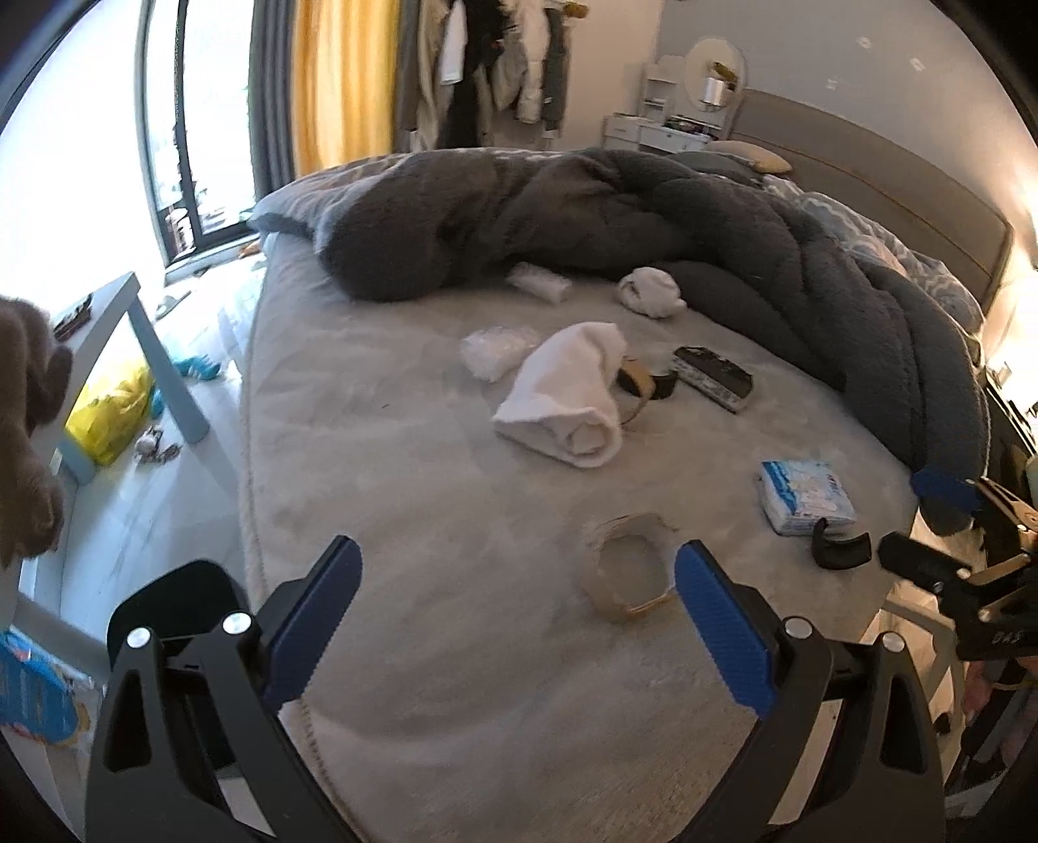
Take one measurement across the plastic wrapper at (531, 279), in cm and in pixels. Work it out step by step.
Real span ≈ 6.4 cm
Endpoints: (510, 271), (568, 294)
Apparent span = √((568 − 510)² + (294 − 271)²) = 62 px
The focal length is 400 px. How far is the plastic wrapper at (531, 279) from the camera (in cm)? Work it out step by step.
Depth = focal length × real span ÷ apparent span = 400 × 6.4 ÷ 62 = 41.3 cm
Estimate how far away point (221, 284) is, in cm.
135.4
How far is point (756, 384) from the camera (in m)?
0.33
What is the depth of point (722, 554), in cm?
19.3
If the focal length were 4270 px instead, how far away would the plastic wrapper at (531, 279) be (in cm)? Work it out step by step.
Depth = focal length × real span ÷ apparent span = 4270 × 6.4 ÷ 62 = 440.8 cm
